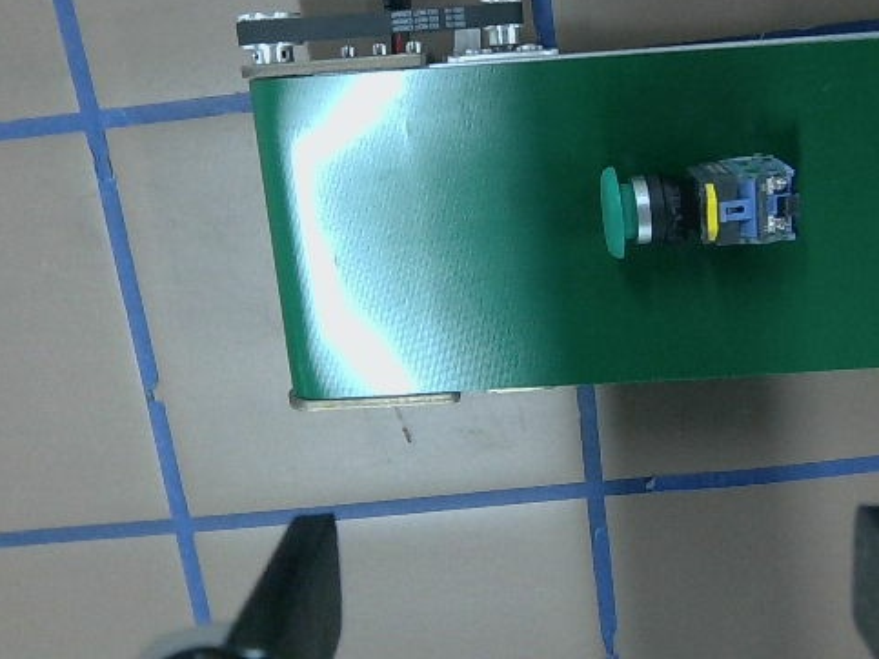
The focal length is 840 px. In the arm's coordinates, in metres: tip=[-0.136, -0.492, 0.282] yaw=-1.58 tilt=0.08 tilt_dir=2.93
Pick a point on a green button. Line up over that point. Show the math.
Green button: at (694, 202)
Where the gripper would land: (562, 262)
Gap right in the picture: about 0.053 m
Gap up in the picture: about 0.029 m
Picture right, in the arm's axes = (cos(yaw), sin(yaw)) = (cos(-1.58), sin(-1.58)) = (-0.009, -1.000)
Picture up, in the arm's axes = (-sin(yaw), cos(yaw)) = (1.000, -0.009)
Move = gap right * picture right + gap up * picture up = 0.053 * (-0.009, -1.000) + 0.029 * (1.000, -0.009) = (0.029, -0.053) m
New position = tip + move = (-0.136, -0.492) + (0.029, -0.053) = (-0.107, -0.545) m
Distance to move = sqrt(0.029^2 + (-0.053)^2) = 0.060 m
Lined up before the move (within 0.02 m)? 0.060 >= 0.02, so no
